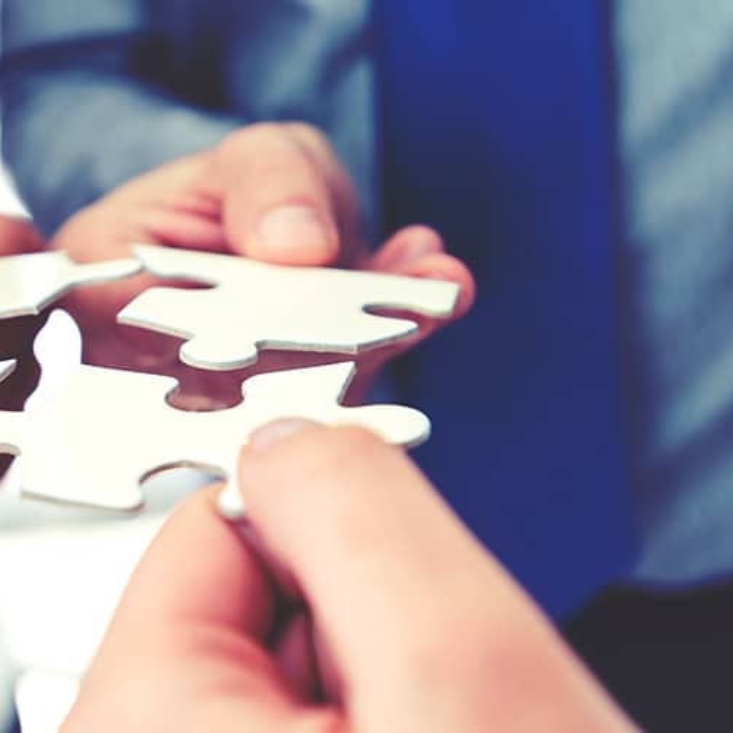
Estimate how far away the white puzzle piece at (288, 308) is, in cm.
47.5
